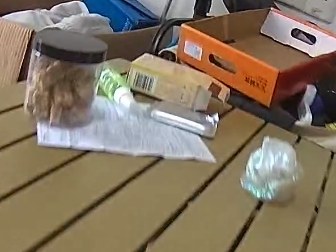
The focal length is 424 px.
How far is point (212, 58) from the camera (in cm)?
76.8
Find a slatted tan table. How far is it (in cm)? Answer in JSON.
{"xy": [117, 228], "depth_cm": 34.5}
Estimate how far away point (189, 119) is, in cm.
57.8
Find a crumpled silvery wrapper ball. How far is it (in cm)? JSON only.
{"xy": [271, 170], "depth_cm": 44.8}
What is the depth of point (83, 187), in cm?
37.8
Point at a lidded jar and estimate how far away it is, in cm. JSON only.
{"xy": [63, 81], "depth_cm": 44.1}
